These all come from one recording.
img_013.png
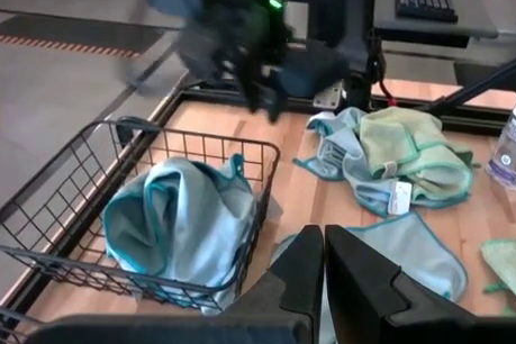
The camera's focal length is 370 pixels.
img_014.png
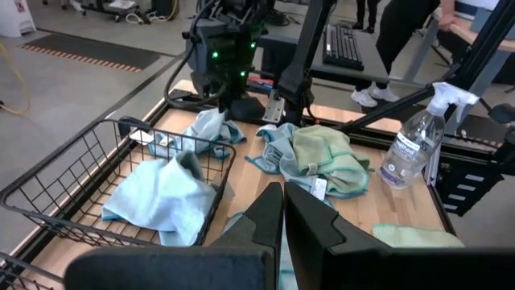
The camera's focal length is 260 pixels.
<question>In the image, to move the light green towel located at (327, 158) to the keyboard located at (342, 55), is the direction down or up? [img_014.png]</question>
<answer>up</answer>
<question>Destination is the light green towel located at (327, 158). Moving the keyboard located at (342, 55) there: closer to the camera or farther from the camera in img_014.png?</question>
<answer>closer</answer>
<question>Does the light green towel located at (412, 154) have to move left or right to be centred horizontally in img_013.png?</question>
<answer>left</answer>
